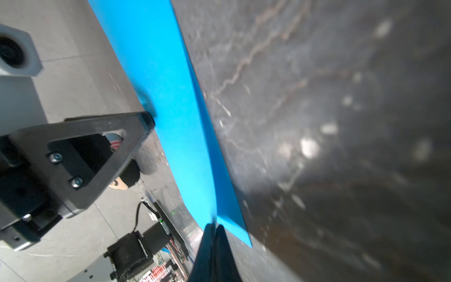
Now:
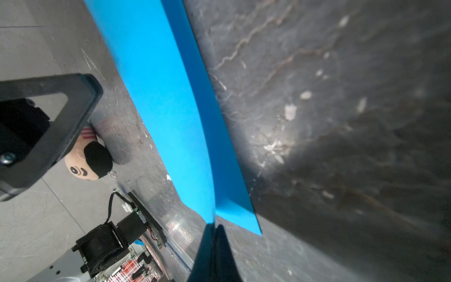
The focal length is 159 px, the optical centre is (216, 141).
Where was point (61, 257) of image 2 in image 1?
[95, 261]
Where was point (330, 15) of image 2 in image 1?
[359, 22]
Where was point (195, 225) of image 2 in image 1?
hidden
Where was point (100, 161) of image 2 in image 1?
[128, 173]
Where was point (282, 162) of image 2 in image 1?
[302, 206]
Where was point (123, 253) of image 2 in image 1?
[147, 263]
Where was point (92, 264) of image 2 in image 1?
[120, 272]
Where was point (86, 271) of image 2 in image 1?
[114, 278]
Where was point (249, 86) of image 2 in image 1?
[255, 112]
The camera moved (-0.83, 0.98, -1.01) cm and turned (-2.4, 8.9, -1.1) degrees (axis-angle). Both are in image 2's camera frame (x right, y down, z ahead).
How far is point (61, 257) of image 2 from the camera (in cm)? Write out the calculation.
Same point in image 1: (95, 261)
Lens distortion: small, but non-square pixels can throw off triangulation
Depth ≈ 32.3 cm
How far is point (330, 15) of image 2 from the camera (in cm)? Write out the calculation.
Same point in image 1: (359, 22)
Lens distortion: small, but non-square pixels can throw off triangulation
Depth ≈ 4.0 cm
